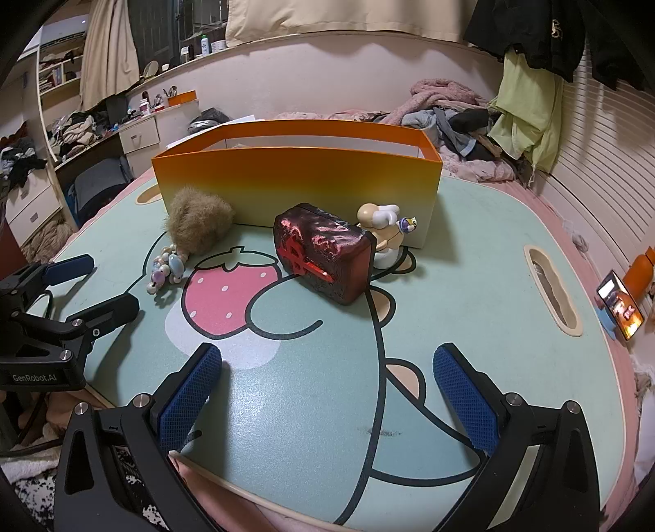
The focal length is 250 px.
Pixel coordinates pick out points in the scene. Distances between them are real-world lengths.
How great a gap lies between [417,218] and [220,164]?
0.472ft

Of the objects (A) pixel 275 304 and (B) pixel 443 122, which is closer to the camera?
(A) pixel 275 304

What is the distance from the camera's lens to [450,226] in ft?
0.63

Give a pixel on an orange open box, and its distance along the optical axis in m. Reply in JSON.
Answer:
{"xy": [295, 184], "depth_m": 0.159}

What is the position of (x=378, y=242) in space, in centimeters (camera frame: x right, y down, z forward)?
(3.0, -1.7, 13.7)

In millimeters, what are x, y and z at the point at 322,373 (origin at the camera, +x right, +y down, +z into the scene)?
(-1, 44, 105)

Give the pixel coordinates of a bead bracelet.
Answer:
(166, 268)

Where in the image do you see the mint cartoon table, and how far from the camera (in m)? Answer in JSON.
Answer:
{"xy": [471, 262], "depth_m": 0.159}

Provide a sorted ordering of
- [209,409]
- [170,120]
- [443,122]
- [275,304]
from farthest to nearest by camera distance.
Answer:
[170,120]
[443,122]
[275,304]
[209,409]

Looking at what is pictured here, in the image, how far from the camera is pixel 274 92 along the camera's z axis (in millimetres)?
1115

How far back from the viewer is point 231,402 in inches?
3.67

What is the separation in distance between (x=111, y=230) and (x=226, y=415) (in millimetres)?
268

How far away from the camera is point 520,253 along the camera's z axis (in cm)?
16.7

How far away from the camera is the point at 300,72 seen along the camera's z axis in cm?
101.7

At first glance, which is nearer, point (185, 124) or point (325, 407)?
point (325, 407)

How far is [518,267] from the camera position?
155mm

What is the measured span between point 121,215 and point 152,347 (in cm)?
24.2

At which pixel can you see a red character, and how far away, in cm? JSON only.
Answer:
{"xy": [326, 258], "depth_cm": 11.8}

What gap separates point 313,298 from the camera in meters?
0.14

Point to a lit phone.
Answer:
(620, 305)

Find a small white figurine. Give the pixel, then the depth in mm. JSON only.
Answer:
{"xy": [387, 240], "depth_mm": 137}

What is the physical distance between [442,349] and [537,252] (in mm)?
169

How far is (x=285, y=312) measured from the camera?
0.427ft
